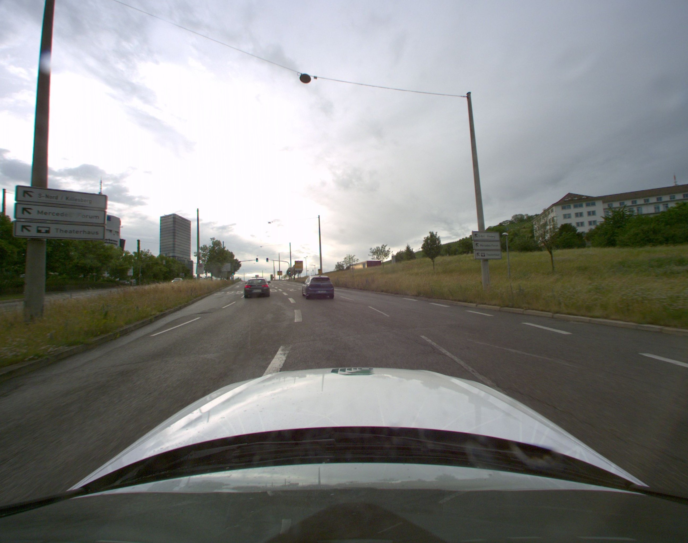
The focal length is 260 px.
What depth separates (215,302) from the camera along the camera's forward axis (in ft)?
52.0

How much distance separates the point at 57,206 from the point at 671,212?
8799 cm

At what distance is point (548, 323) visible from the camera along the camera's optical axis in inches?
292

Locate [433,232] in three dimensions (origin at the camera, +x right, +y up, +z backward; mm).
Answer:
(11076, 4818, -33488)

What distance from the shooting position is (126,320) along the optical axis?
27.0 ft

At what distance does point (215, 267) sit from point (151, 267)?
39564 mm

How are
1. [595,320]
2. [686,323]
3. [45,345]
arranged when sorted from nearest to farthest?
[45,345], [686,323], [595,320]

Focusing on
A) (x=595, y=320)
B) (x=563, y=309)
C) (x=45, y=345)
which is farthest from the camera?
(x=563, y=309)

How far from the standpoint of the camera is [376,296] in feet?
57.3

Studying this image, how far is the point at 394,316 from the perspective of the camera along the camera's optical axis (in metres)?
8.88

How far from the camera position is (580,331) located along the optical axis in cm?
634

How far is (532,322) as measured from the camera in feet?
24.8

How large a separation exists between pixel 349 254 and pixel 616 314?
48770 millimetres

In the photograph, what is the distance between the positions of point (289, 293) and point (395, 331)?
16.0 metres

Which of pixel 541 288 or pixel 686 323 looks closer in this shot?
pixel 686 323

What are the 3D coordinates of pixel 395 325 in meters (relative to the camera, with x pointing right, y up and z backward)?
(1.34, -1.56, -7.35)

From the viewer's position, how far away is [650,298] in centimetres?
798

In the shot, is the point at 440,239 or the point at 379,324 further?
the point at 440,239

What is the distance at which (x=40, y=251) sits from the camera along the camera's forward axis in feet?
114

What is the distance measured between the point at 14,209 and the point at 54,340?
475 cm

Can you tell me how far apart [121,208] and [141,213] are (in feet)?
1.83

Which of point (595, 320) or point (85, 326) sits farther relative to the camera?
point (595, 320)

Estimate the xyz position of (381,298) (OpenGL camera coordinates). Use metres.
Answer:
(2.00, -1.74, -15.75)
